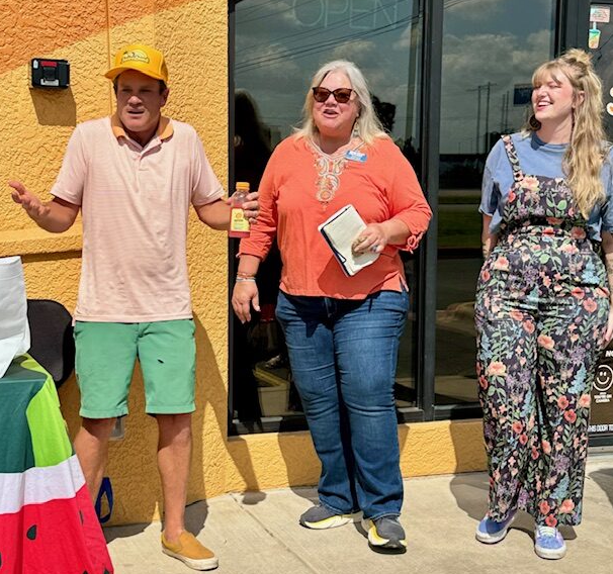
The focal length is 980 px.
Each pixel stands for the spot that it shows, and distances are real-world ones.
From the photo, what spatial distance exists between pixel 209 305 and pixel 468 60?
1.80m

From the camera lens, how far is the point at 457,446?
15.9 feet

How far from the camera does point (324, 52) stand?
4592 mm

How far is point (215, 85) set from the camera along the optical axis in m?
4.13

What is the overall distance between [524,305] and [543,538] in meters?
0.92

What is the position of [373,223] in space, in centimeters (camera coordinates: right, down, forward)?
(25, -24, 372)

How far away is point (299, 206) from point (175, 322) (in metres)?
0.67

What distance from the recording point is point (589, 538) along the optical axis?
4.06m

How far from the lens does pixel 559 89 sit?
379cm

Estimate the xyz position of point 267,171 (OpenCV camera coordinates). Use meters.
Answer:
(-0.16, -0.47, 3.98)

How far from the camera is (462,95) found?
4.82 metres

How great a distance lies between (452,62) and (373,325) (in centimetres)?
164

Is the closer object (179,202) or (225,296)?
(179,202)

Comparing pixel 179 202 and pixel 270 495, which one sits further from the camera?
pixel 270 495

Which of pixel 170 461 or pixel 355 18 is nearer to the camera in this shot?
pixel 170 461

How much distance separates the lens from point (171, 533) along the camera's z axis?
374 cm

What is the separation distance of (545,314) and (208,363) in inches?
56.1

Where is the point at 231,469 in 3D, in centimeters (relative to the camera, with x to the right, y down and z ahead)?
(-34, 82, 444)

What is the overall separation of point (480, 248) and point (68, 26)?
2307mm

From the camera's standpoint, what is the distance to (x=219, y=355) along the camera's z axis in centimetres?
427

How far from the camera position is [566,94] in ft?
12.4
